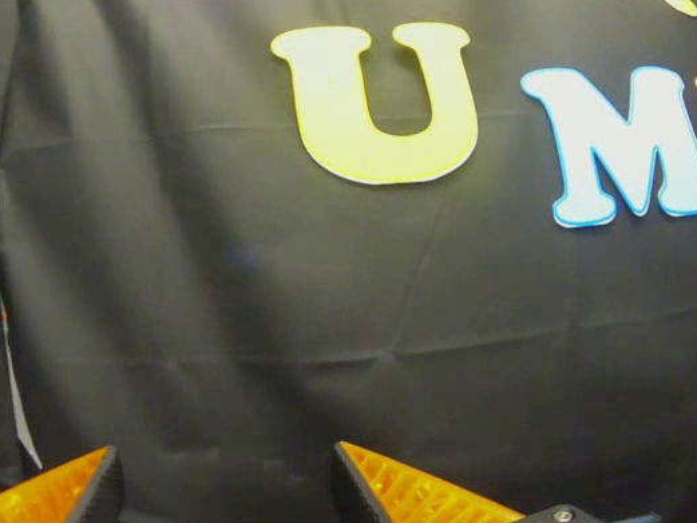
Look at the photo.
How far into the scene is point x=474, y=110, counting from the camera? around 644 mm
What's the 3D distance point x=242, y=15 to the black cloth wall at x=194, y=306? around 563 mm
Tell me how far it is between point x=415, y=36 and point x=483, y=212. around 348 mm
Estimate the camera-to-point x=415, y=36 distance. around 643 mm
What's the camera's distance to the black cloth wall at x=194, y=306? around 594 mm
